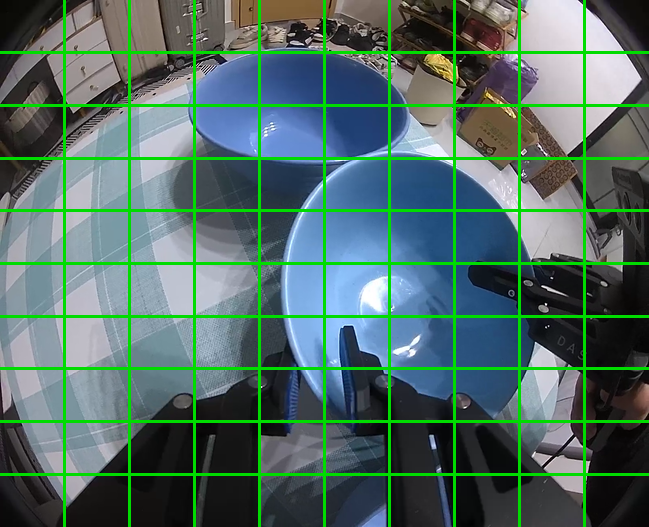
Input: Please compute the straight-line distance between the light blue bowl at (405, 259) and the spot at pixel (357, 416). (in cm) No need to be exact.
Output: 15
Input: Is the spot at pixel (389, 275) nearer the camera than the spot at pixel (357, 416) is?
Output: no
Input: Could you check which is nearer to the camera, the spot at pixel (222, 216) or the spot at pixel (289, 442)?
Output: spot at pixel (289, 442)
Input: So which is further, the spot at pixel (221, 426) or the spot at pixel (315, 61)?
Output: spot at pixel (315, 61)
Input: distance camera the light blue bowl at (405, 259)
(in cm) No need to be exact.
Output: 19
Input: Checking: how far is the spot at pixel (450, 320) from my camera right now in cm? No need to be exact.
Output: 18
